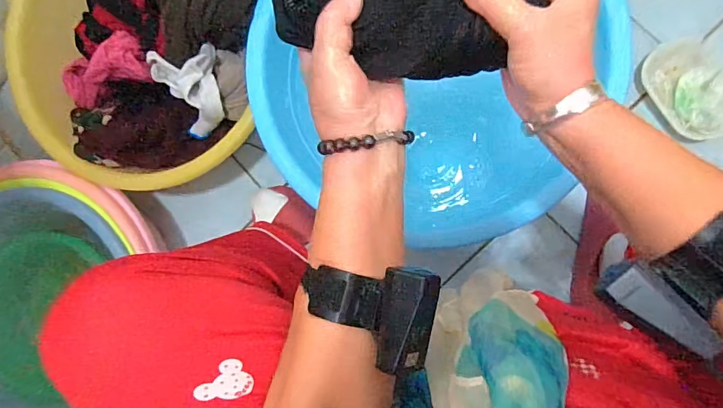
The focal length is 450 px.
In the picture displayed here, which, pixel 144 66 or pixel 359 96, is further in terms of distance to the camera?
pixel 144 66

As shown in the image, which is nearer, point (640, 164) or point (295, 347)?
point (640, 164)

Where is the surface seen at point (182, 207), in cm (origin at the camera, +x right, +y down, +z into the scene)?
(-30.5, 0.7, 77.2)

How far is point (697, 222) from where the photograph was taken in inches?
10.34

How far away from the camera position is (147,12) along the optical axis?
2.107 feet

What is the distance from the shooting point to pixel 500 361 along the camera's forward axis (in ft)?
0.959

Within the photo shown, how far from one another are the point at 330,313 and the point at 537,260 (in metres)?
0.462

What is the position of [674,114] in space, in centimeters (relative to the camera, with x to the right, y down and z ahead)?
(44.7, -12.8, 64.7)

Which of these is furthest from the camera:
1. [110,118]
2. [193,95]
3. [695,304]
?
[110,118]

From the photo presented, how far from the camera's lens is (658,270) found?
0.282 metres

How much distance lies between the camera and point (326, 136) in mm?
319

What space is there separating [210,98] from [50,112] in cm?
27.0

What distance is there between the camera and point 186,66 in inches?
23.95

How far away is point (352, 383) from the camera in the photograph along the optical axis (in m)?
0.311

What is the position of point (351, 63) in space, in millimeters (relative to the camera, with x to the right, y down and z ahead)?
(-7, -96, 313)

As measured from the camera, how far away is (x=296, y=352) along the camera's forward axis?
31.7 cm

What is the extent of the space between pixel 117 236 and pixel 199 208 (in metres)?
0.160

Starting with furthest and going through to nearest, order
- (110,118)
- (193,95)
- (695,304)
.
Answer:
(110,118) → (193,95) → (695,304)

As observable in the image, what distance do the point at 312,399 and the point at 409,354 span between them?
0.235 ft

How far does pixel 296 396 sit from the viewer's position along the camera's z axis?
0.999 feet

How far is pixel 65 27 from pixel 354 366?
69.9cm

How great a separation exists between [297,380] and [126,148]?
0.526 meters

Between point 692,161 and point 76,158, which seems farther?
point 76,158
